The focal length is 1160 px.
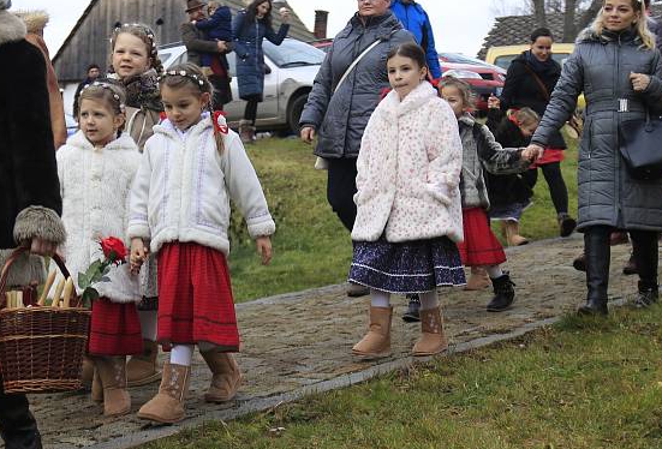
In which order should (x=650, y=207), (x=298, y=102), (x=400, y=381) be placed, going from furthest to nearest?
1. (x=298, y=102)
2. (x=650, y=207)
3. (x=400, y=381)

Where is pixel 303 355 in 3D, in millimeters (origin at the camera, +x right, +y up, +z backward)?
(-163, -771, -6817)

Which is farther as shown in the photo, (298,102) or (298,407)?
(298,102)

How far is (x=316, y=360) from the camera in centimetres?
663

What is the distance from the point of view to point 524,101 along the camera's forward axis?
12.1m

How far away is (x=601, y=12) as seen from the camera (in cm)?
718

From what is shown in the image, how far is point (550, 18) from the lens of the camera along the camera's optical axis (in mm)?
49600

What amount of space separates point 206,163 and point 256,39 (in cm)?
1075

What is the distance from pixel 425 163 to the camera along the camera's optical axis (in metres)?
6.42

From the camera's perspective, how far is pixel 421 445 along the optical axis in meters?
4.70

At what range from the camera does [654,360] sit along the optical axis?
5.77 m

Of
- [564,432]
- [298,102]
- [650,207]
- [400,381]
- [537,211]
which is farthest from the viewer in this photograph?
[298,102]

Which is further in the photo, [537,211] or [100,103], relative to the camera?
[537,211]

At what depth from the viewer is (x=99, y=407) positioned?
19.2 feet

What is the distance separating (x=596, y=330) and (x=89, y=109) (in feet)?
10.0

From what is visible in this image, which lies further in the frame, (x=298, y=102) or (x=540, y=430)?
(x=298, y=102)

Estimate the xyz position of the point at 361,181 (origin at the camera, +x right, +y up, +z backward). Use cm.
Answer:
(17, 24, -660)

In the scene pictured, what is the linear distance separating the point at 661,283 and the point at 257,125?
10.6 meters

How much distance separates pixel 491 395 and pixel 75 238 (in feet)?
7.21

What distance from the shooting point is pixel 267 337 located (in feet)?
24.9

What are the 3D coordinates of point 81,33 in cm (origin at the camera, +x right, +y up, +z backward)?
(-846, 649, -3867)

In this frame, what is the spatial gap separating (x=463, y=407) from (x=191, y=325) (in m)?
1.30

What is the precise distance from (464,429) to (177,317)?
143cm
